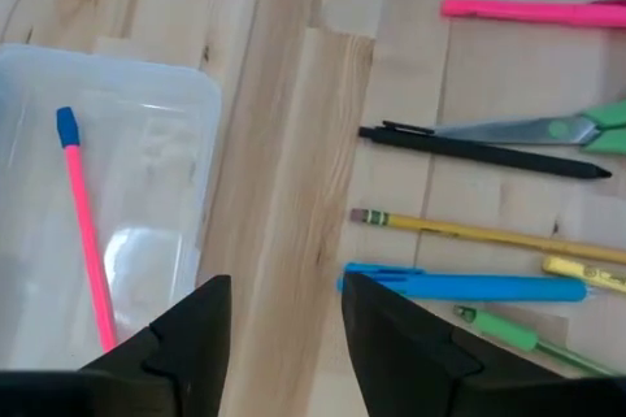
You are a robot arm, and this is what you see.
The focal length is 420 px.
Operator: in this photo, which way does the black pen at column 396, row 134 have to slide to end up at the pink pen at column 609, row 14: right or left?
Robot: right
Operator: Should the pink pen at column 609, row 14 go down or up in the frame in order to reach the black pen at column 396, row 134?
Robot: down
